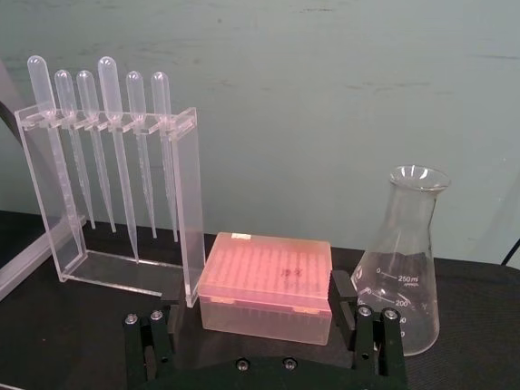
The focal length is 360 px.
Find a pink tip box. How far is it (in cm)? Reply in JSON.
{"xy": [263, 286], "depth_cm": 30.5}
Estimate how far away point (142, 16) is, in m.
0.655
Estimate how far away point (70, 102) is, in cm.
31.5
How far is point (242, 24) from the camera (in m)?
0.624
